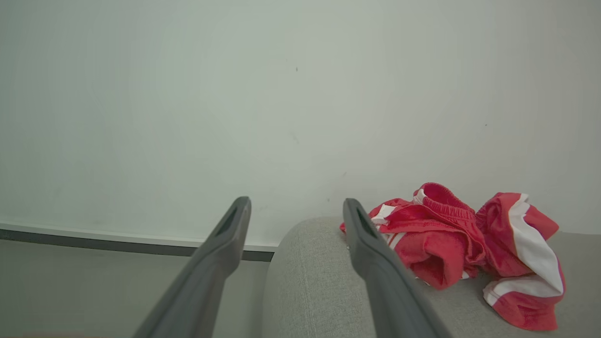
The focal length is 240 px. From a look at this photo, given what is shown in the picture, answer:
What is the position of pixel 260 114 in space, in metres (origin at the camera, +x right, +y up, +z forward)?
(-0.101, 0.137, 0.601)

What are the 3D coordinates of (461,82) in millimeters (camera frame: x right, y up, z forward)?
(414, 224, 612)

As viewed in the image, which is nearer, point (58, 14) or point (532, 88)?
point (58, 14)

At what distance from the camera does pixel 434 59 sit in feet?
1.928

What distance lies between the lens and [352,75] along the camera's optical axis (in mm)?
588

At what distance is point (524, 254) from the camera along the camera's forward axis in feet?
0.773

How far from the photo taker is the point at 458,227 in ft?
0.869

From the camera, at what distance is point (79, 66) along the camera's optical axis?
52.7cm

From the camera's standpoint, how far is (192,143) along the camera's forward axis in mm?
613

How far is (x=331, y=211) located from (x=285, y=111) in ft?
1.076

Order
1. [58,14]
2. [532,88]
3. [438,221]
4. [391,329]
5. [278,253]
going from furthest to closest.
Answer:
[532,88] → [58,14] → [278,253] → [438,221] → [391,329]

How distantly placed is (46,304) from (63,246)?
22.3 centimetres

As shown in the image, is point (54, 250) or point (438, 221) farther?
point (54, 250)

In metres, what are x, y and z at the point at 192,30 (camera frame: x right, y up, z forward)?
(-0.235, 0.301, 0.526)

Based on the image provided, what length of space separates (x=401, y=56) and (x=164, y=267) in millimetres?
870

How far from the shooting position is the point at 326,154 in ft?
2.151

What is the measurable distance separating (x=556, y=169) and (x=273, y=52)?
96.0 cm

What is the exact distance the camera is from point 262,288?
2.187 ft

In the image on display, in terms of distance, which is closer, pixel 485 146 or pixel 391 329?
pixel 391 329

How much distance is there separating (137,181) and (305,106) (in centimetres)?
49.7

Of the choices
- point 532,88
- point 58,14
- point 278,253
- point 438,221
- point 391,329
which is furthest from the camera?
point 532,88

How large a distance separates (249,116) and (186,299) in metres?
0.576

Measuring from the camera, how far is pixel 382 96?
612 millimetres
